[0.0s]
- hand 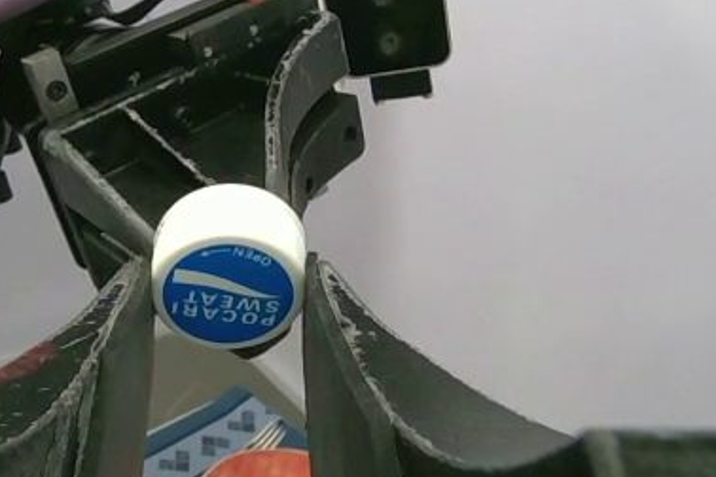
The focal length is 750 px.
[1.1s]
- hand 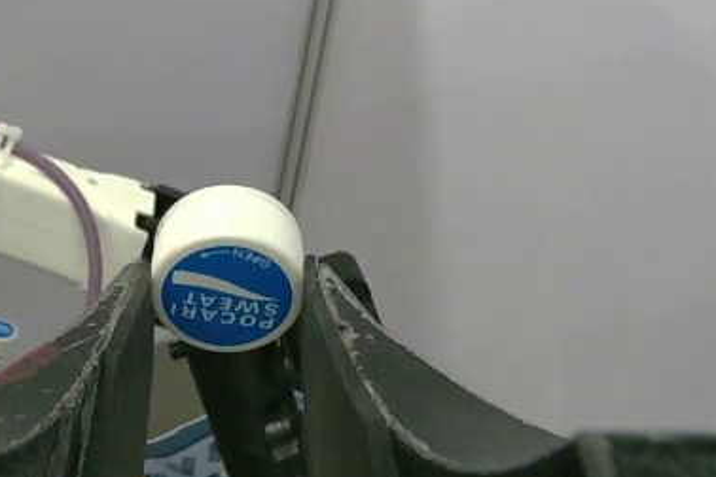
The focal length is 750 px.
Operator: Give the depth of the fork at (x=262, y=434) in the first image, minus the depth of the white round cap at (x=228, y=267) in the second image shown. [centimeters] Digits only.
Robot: 69.2
